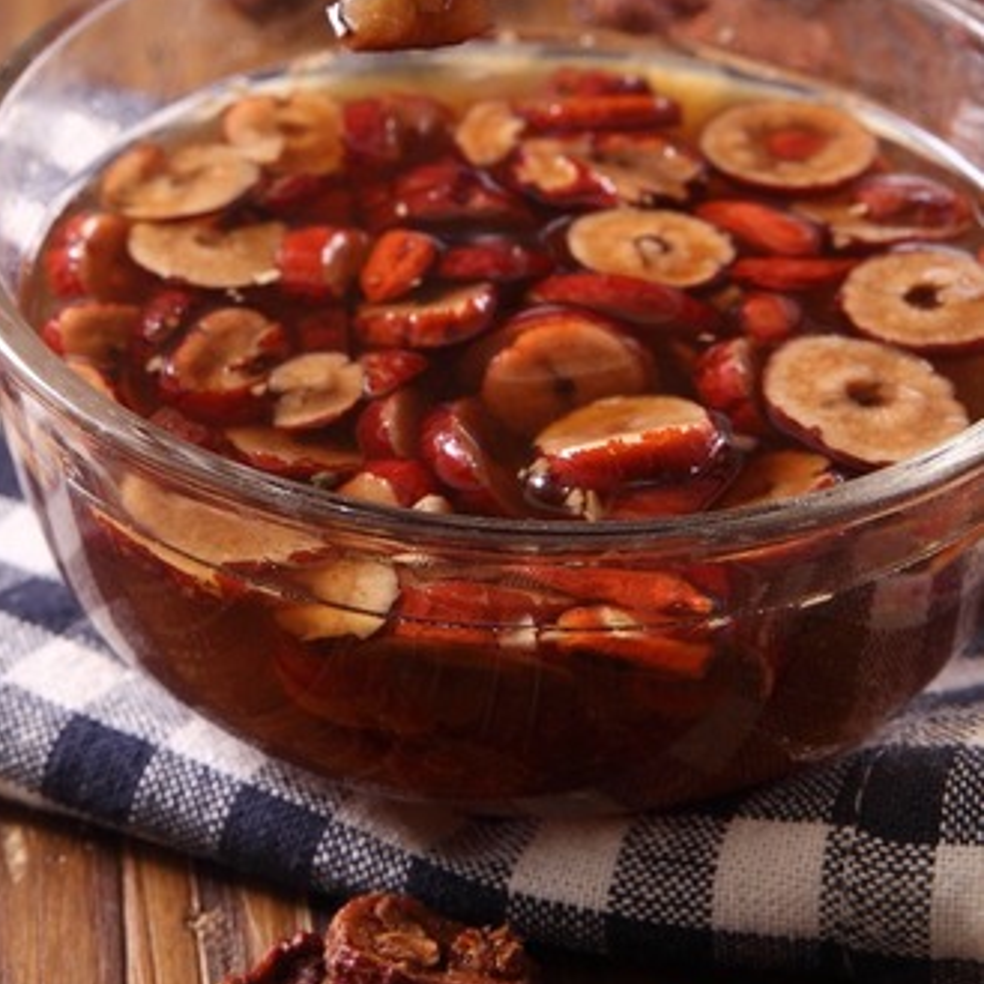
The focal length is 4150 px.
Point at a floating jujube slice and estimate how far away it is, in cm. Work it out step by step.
Location: (859, 399)
Endpoints: (764, 375), (967, 426)
Span in the image = √((967 − 764)² + (426 − 375)²) = 209 px
True span ≈ 2.4 cm
Distance = focal length × true span / span in the image = 4150 × 2.4 / 209 = 47.7 cm
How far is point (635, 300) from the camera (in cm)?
49.6
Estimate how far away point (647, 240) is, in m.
0.510
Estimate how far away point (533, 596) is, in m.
0.443
